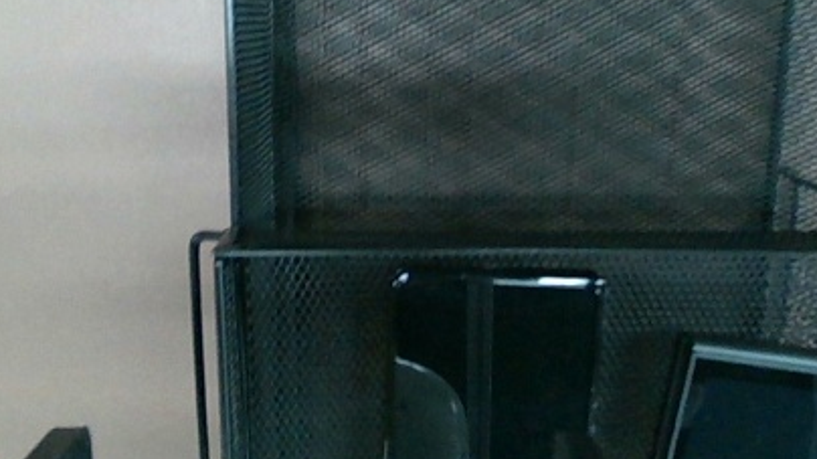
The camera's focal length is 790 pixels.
If the image were rotated by two quarter turns, would the squarish black phone at pixel column 771, row 453 sit on the left or right?
[a] right [b] left

[b] left

If this shot were printed on clear film and looked at from the front, would the longer black phone at pixel column 508, row 427 appear on the left or right of the squarish black phone at pixel column 771, row 453?
[a] left [b] right

[a] left

